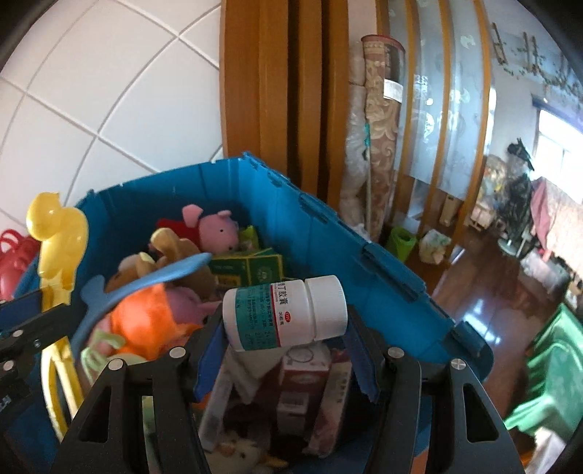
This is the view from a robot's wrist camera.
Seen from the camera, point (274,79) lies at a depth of 0.559 metres.
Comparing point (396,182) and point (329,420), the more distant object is point (396,182).
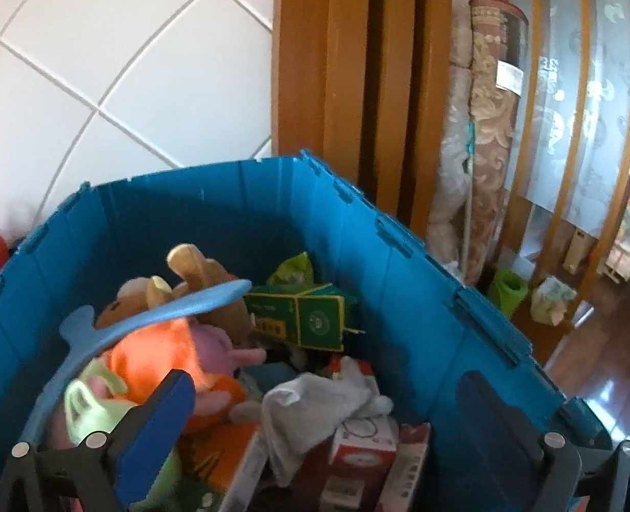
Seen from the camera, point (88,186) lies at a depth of 0.420 metres.
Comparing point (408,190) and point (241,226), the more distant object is point (408,190).
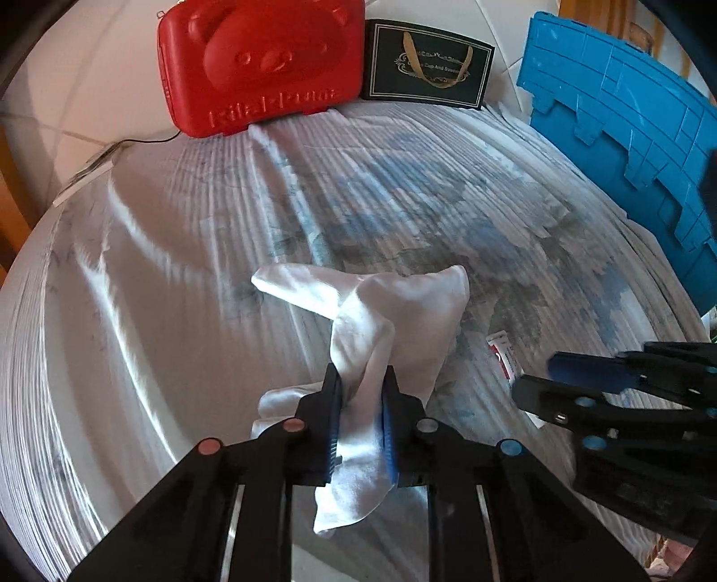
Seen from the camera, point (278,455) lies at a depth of 0.063 metres.
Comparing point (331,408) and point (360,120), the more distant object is point (360,120).
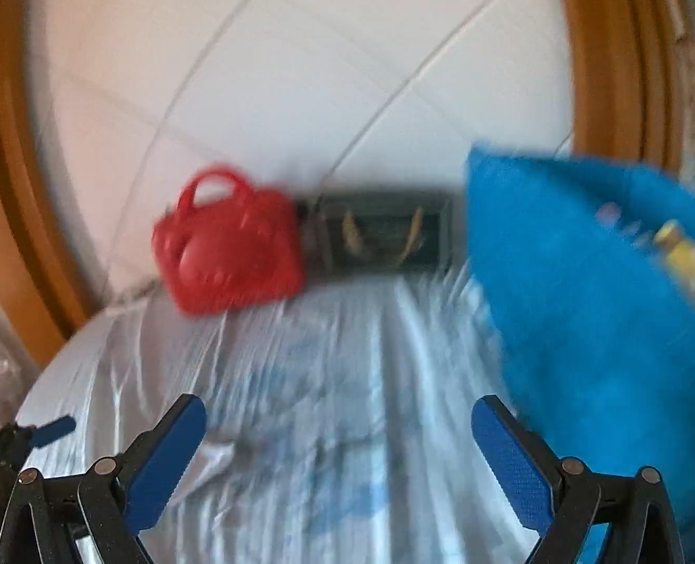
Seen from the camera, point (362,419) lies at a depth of 0.410 metres.
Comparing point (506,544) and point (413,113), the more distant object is point (413,113).
